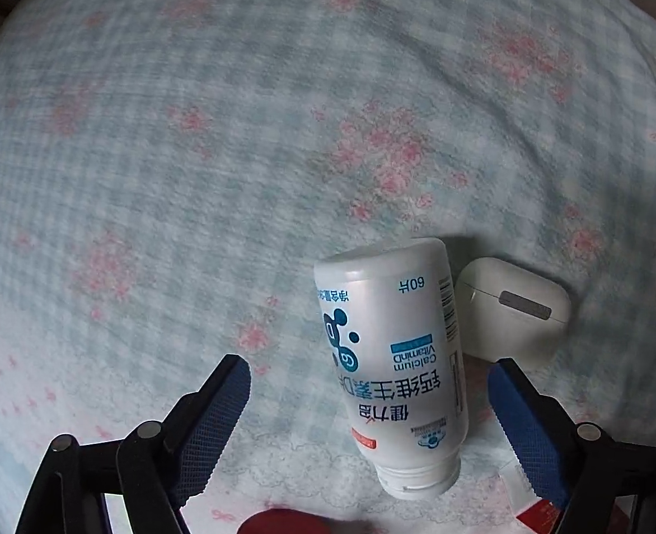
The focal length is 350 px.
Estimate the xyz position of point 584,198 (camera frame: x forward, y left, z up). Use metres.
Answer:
(0.129, -0.121, 0.034)

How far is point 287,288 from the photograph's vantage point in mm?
153

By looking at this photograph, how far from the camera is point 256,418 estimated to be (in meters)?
0.160

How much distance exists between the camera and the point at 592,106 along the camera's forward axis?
0.408 feet

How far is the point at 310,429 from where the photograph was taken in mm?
158

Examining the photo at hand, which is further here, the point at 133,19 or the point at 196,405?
the point at 133,19

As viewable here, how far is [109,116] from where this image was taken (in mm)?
161

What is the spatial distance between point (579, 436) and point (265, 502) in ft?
0.568

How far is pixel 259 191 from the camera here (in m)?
0.151

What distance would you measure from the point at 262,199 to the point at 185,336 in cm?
7.8

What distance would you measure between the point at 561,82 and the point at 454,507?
24.0cm

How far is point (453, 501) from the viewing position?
152 millimetres

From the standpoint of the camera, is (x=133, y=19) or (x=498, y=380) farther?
(x=133, y=19)

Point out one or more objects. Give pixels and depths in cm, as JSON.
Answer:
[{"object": "white earbud case", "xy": [513, 313], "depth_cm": 12.5}, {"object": "white vitamin bottle", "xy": [398, 369], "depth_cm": 10.4}]

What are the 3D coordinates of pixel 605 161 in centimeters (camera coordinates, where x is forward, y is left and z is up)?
(12.5, -13.8, 5.5)

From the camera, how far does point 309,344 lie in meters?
0.154

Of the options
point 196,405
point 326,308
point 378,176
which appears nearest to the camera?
point 196,405

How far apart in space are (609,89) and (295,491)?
28.3 centimetres
